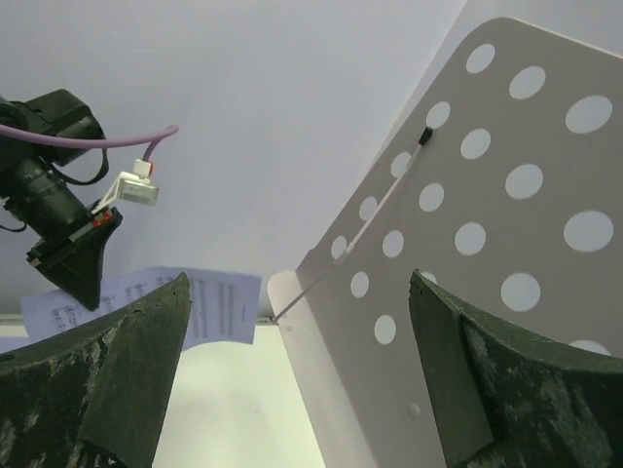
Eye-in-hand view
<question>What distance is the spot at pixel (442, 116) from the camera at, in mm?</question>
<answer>268 millimetres.</answer>
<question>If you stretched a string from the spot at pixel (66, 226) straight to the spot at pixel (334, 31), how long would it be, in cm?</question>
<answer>Approximately 51.4 centimetres.</answer>
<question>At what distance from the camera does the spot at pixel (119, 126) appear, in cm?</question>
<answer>It's about 59.3 centimetres away.</answer>
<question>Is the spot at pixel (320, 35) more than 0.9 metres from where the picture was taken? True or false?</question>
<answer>false</answer>
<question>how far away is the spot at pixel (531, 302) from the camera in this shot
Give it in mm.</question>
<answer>Its depth is about 192 millimetres.</answer>
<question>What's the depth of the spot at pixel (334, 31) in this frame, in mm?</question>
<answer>The depth is 650 millimetres.</answer>
